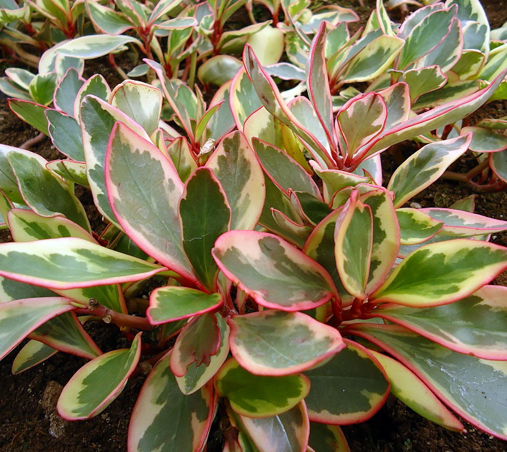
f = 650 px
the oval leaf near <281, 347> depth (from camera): 29 centimetres.
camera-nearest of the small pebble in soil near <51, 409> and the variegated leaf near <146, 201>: The variegated leaf.
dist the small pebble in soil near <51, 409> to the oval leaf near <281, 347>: 19 centimetres.
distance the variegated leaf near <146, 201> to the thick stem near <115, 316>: 7 centimetres.
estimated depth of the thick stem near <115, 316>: 35 centimetres.
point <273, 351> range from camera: 29 centimetres.
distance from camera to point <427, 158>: 38 centimetres.
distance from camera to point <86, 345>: 37 centimetres.
